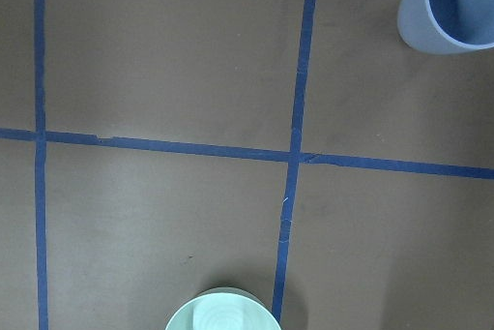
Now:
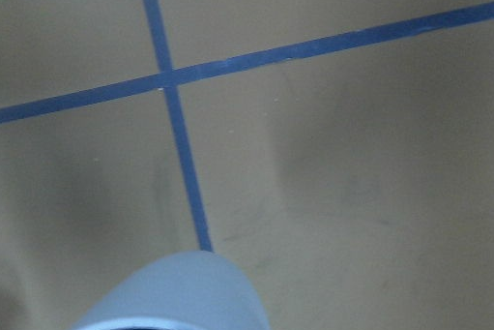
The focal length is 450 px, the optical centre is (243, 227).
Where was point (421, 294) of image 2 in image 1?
[461, 110]
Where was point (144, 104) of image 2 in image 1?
out of view
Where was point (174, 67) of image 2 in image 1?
out of view
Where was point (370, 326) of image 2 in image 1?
[415, 129]
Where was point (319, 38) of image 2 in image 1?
out of view
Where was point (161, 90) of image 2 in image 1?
out of view
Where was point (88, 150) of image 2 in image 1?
out of view
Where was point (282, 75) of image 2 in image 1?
out of view
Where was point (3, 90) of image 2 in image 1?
out of view
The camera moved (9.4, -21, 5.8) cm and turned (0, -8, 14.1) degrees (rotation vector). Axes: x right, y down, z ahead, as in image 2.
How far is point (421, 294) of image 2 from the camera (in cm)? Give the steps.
Match in image 1: (461, 110)
Lens distortion: small
Without the rotation = (461, 110) rotated by (0, 8, -14.1) degrees = (505, 39)
Disparity in y = 39 - 294 = -255 px
Pixels from centre = 39 - 227 = -188 px
Depth = (focal length × move down - pixels from centre × move ahead) / disparity = (450 × (-21) - (-188) × 5.8) / (-255) = (-9450 - (-1090.4)) / (-255) = -8359.6 / (-255) = 32.8 cm
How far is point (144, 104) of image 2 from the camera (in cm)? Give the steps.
Match in image 1: out of view, so can't triangulate
Estimated depth ≈ 31.2 cm
